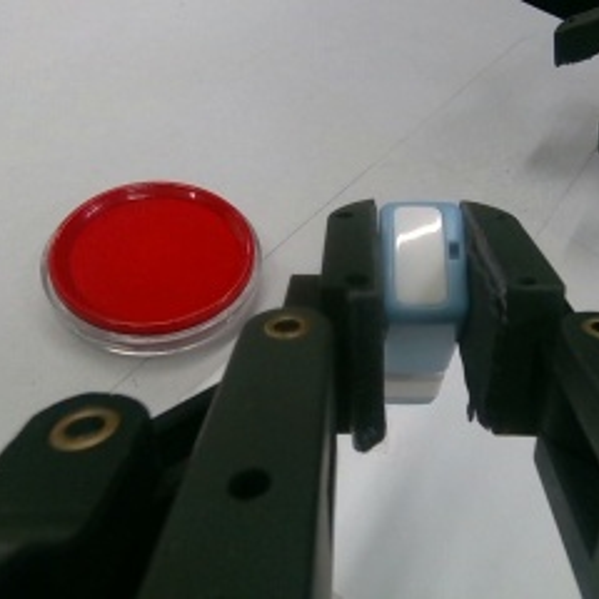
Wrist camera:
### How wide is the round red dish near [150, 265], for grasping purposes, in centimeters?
7.4 centimeters

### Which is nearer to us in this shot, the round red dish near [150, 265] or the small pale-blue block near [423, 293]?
the small pale-blue block

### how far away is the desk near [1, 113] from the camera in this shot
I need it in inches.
10.1 inches

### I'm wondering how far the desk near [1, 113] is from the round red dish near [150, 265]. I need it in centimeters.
13.0 centimeters

